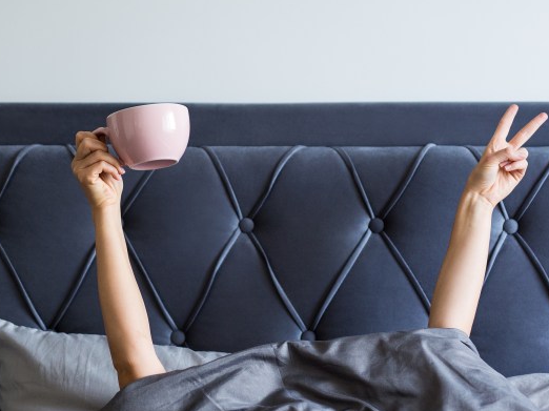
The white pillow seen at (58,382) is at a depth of 206 cm.
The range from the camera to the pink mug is 186 cm.
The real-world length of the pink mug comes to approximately 14 cm.
